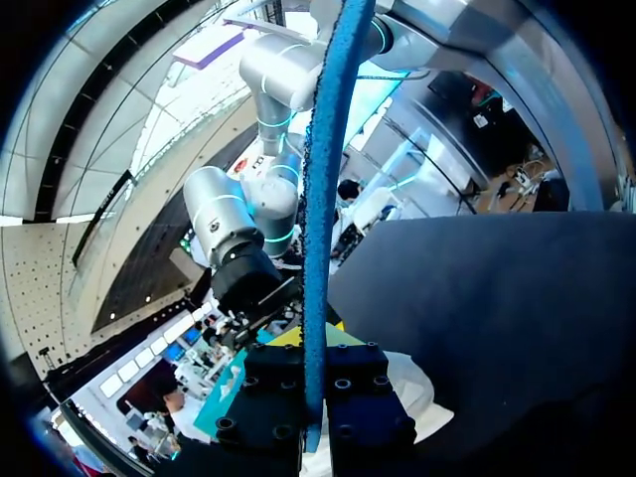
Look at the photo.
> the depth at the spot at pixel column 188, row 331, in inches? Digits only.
230.7
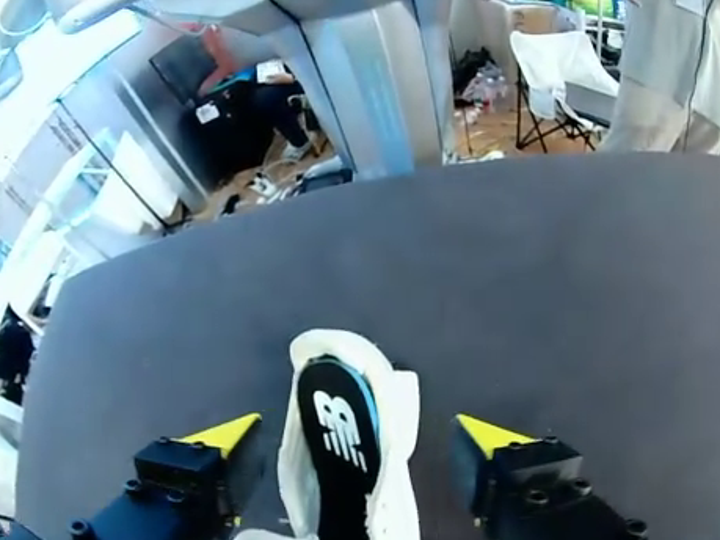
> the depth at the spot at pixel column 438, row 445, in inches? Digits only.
9.8
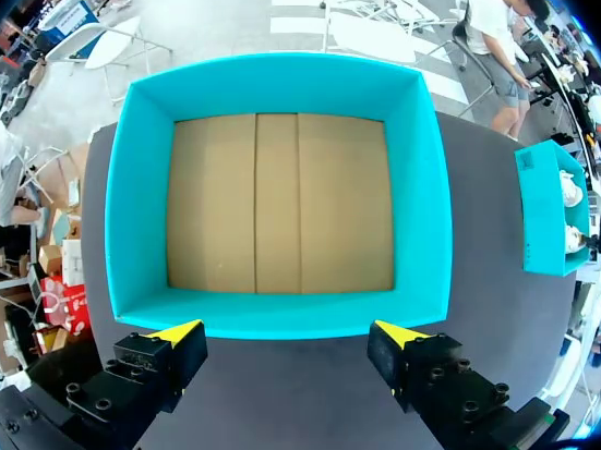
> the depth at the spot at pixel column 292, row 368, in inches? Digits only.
12.8
